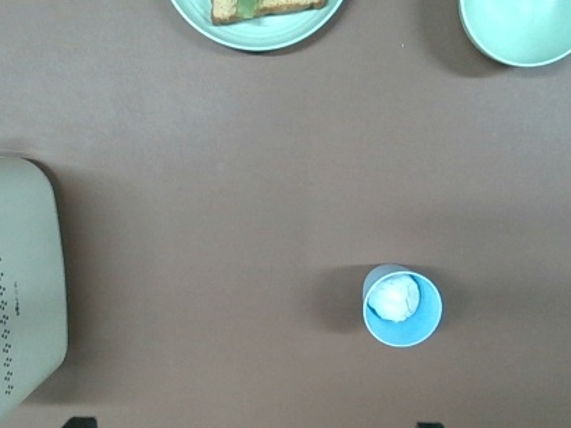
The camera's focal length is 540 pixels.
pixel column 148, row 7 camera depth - 22.5 inches
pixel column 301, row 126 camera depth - 22.9 inches
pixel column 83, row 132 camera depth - 23.1 inches
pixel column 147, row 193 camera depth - 23.4 inches
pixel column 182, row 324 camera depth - 24.1 inches
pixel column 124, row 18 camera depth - 22.5 inches
